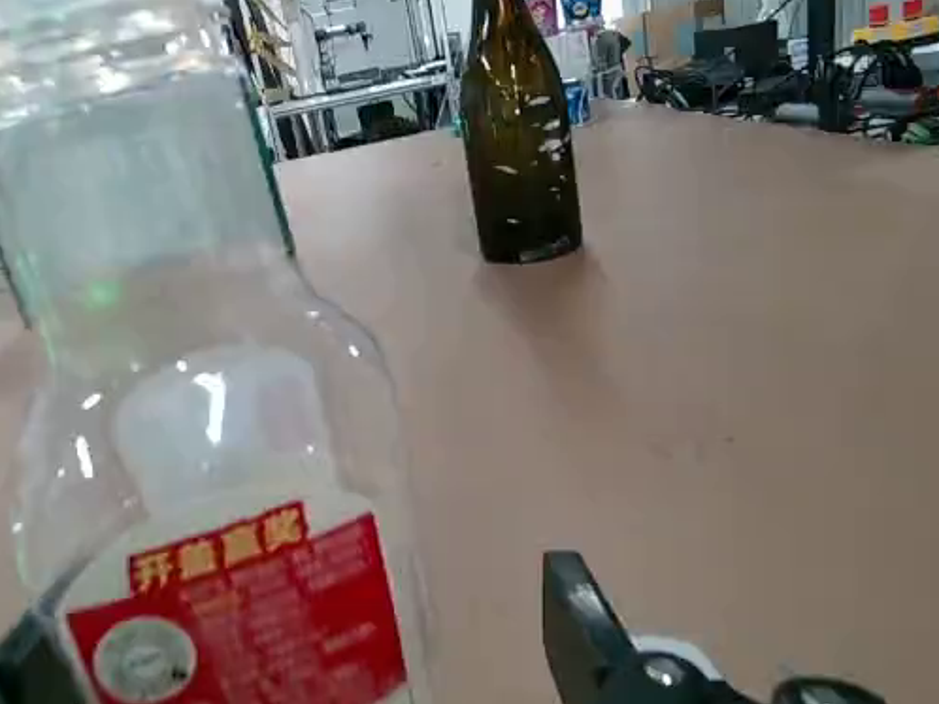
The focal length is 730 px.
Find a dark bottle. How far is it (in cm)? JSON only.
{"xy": [511, 102], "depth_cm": 55.5}
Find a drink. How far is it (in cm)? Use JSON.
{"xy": [217, 565], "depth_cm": 9.7}
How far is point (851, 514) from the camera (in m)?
0.243
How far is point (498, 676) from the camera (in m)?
0.208
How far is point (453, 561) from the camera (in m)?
0.260
